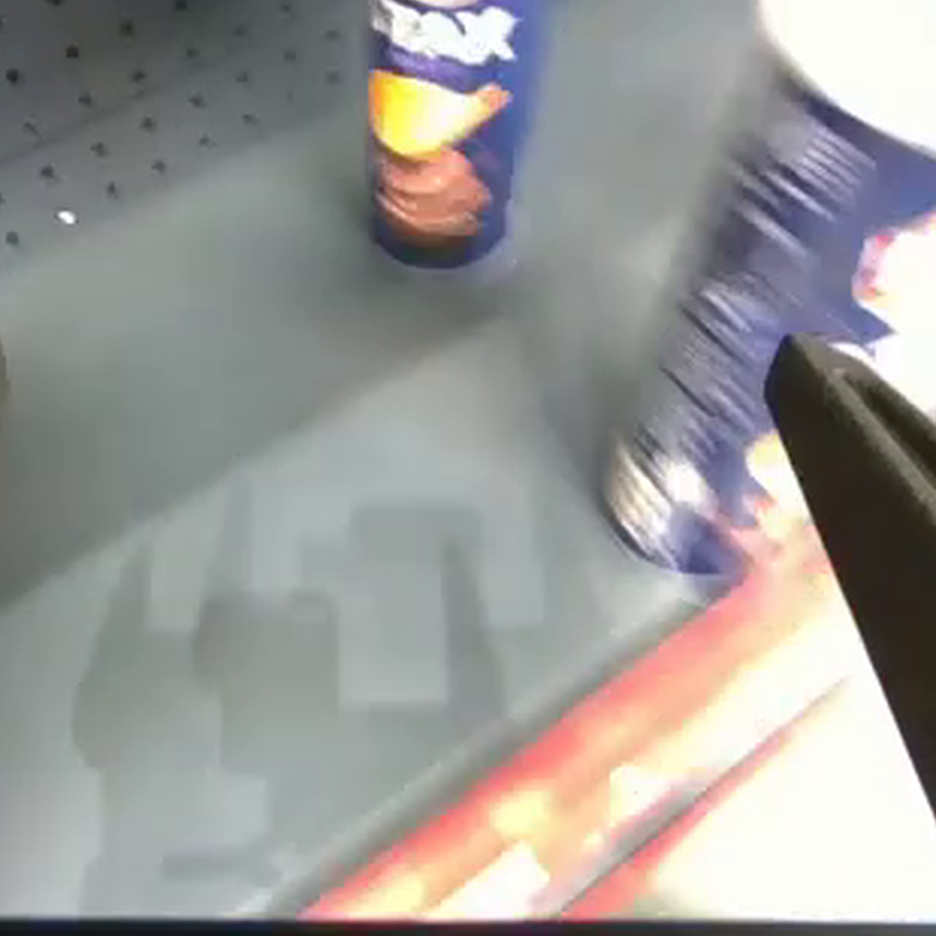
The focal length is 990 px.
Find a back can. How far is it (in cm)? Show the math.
Pixel: (448, 58)
Edges: (372, 55), (541, 60)
Span in the image = √((541 − 372)² + (60 − 55)²) = 169 px
True span ≈ 6.0 cm
Distance = focal length × true span / span in the image = 990 × 6.0 / 169 = 35.1 cm
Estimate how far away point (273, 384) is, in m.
0.402
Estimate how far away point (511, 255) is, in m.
0.431
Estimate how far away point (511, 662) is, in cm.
33.0
